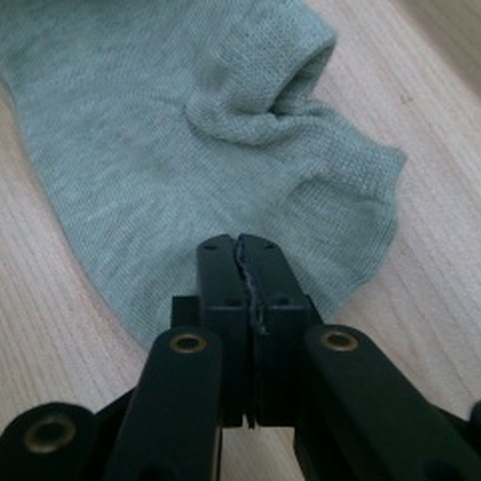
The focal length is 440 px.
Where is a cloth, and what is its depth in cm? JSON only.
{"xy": [187, 151], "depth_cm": 12.0}
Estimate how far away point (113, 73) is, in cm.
12.7
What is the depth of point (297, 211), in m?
0.10
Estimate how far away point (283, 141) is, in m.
0.11
